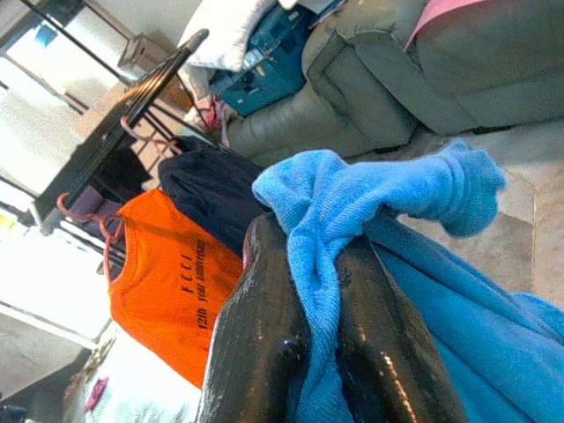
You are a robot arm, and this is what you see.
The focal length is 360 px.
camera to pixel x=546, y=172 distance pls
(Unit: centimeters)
89.3 cm
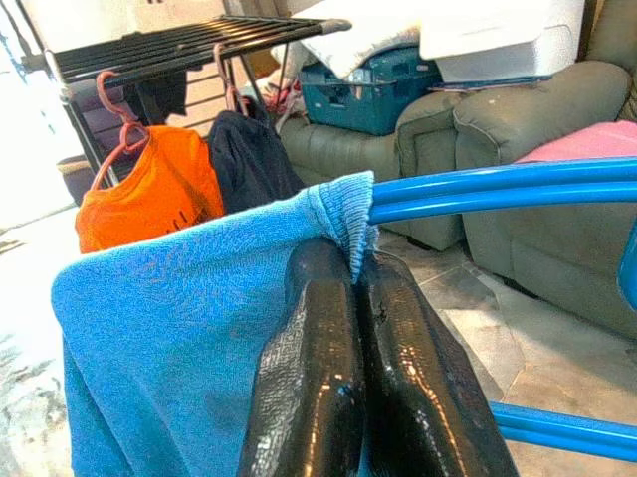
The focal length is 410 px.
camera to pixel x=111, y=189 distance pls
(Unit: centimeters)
60.2 cm
